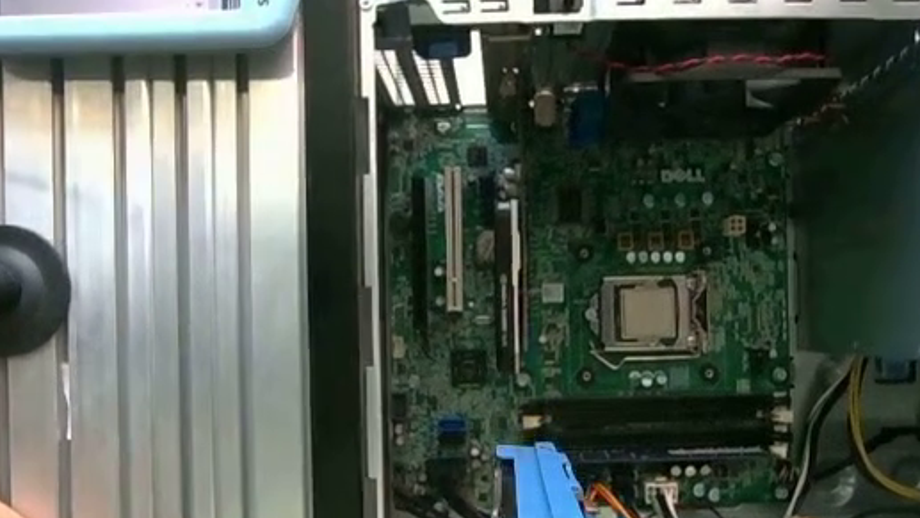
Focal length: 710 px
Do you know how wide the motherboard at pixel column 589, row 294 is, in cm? 24.3 centimeters
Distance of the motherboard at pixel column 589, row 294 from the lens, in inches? 16.9 inches
